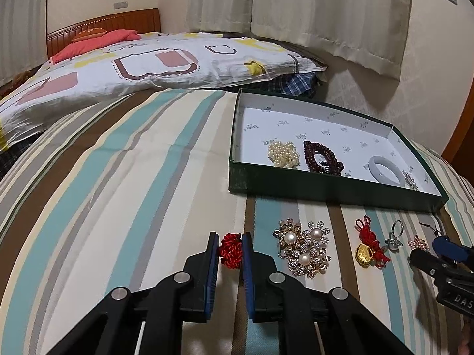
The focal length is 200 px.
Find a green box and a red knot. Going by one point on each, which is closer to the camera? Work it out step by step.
Green box: pixel (296, 187), depth ≈ 17.9 cm
Red knot: pixel (230, 255), depth ≈ 11.4 cm
Depths: 11.4 < 17.9
Answer: red knot
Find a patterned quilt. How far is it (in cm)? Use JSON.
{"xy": [132, 65], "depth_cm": 46.9}
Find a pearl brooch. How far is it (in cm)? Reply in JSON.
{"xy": [303, 248], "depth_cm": 14.3}
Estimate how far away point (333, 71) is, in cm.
80.7
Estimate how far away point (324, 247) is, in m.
0.155
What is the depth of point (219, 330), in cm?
10.7
